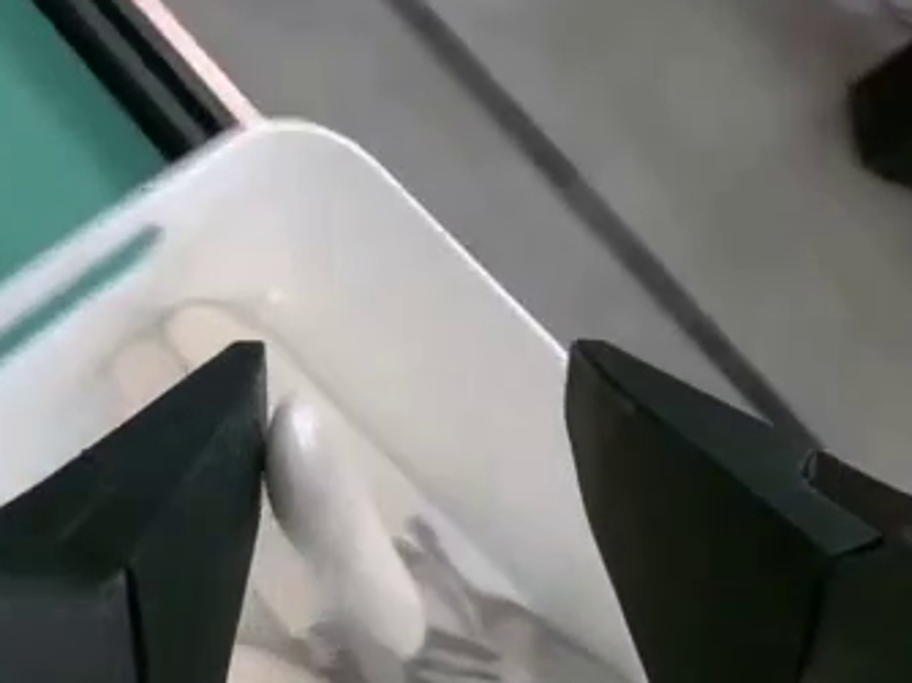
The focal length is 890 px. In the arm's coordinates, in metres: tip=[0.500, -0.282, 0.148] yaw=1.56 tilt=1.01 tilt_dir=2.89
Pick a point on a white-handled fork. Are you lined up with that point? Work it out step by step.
White-handled fork: pixel (322, 529)
Going straight down, the gripper lands at: (199, 612)
Offset right in the picture ≈ -0.014 m, ignoring height (the point only appears right of the landing spot because of the viewpoint)
Offset up in the picture ≈ -0.017 m, ignoring height (the point only appears above the landing spot because of the viewpoint)
Picture right, in the arm's axes = (cos(yaw), sin(yaw)) = (cos(1.56), sin(1.56)) = (0.011, 1.000)
Picture up, in the arm's axes = (-sin(yaw), cos(yaw)) = (-1.000, 0.011)
Move = offset right × picture right + offset up × picture up = -0.014 × (0.011, 1.000) + (-0.017) × (-1.000, 0.011) = (0.017, -0.014) m
Target = tip + move = (0.500, -0.282) + (0.017, -0.014) = (0.517, -0.296) m
Length of the move = √(0.017² + (-0.014)²) = 0.022 m
Lined up (within 0.02 m)? 0.022 ≥ 0.02, so no
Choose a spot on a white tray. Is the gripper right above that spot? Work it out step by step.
White tray: pixel (303, 270)
Going straight down, the gripper lands at: (199, 612)
Offset right in the picture ≈ 0.009 m
Offset up in the picture ≈ 0.075 m
Picture right, in the arm's axes = (cos(yaw), sin(yaw)) = (cos(1.56), sin(1.56)) = (0.011, 1.000)
Picture up, in the arm's axes = (-sin(yaw), cos(yaw)) = (-1.000, 0.011)
Move = offset right × picture right + offset up × picture up = 0.009 × (0.011, 1.000) + 0.075 × (-1.000, 0.011) = (-0.075, 0.010) m
Target = tip + move = (0.500, -0.282) + (-0.075, 0.010) = (0.425, -0.272) m
Length of the move = √((-0.075)² + 0.010²) = 0.076 m
Lined up (within 0.02 m)? 0.076 ≥ 0.02, so no
